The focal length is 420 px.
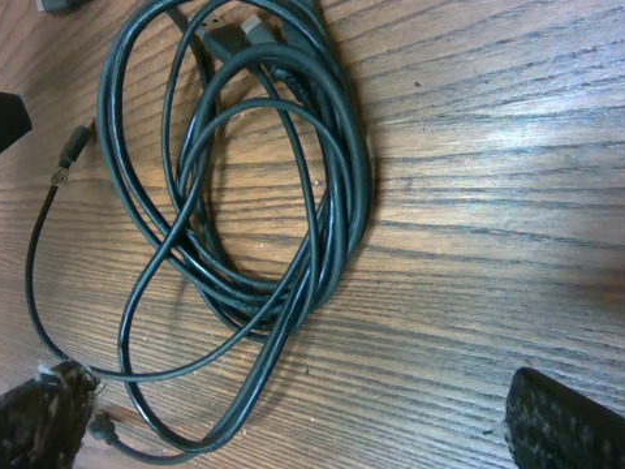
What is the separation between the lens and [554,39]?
0.118 m

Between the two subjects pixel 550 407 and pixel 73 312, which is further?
pixel 73 312

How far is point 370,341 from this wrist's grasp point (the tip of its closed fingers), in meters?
0.070

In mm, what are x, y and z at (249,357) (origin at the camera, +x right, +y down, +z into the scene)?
(-29, 57, 194)

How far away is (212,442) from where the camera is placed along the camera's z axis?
180 millimetres

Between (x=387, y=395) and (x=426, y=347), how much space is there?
2.6cm

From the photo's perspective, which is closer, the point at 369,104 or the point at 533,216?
the point at 533,216

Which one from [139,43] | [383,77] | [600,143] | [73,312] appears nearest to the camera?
[600,143]

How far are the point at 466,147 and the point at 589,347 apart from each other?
0.068 metres

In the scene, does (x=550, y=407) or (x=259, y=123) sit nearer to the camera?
(x=550, y=407)

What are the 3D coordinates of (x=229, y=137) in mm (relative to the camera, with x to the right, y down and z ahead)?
(-37, -43, 185)

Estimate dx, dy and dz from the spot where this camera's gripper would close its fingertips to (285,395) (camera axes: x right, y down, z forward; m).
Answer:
(-0.010, 0.036, 0.090)

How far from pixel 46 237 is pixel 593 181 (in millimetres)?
310

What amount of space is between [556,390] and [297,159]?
110 mm

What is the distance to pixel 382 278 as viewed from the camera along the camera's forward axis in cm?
15.4

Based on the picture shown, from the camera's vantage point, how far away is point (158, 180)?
0.214 metres

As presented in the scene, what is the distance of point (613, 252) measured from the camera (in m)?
0.117

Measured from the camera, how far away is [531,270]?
0.128 metres

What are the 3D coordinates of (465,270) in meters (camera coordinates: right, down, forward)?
(0.050, 0.012, 0.138)

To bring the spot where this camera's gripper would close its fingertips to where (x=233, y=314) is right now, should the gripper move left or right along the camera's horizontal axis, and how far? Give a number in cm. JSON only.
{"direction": "left", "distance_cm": 3.4}

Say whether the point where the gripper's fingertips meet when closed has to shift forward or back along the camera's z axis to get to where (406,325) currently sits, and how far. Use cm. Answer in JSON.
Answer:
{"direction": "forward", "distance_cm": 5.7}

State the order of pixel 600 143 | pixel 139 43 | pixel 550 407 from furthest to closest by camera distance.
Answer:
pixel 139 43
pixel 600 143
pixel 550 407

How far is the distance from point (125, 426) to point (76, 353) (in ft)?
0.206

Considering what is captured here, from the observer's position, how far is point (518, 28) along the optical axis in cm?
12.2

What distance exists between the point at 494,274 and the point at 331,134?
0.227ft

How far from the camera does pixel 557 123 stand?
0.120 metres

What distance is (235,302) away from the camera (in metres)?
0.182
